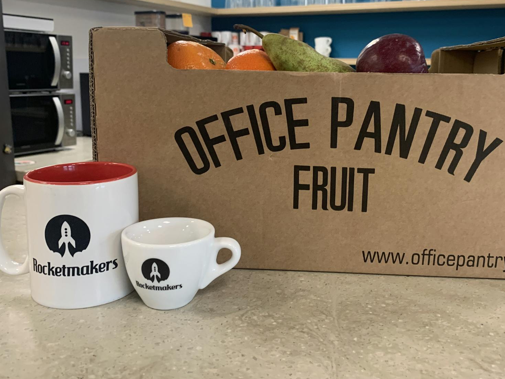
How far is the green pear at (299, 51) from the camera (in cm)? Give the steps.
Edges: (235, 29), (353, 68)
Actual size ~ 16.8 cm
Size in the image = sqrt((353 - 235)**2 + (68 - 29)**2) = 124 px
Focal length ~ 470 px
Distance = focal length * actual size / size in the image = 470 * 16.8 / 124 = 63.7 cm
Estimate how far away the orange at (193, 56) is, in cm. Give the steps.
Edges: (167, 61), (224, 61)
Actual size ~ 7.2 cm
Size in the image = 224 - 167 = 57 px
Distance = focal length * actual size / size in the image = 470 * 7.2 / 57 = 59.4 cm
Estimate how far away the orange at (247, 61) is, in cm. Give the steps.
Edges: (226, 65), (274, 66)
Actual size ~ 6.5 cm
Size in the image = sqrt((274 - 226)**2 + (66 - 65)**2) = 48 px
Distance = focal length * actual size / size in the image = 470 * 6.5 / 48 = 63.6 cm
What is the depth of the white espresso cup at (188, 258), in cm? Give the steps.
Edges: (122, 253), (241, 253)
Actual size ~ 11.2 cm
Size in the image = 241 - 122 = 119 px
Distance = focal length * actual size / size in the image = 470 * 11.2 / 119 = 44.2 cm
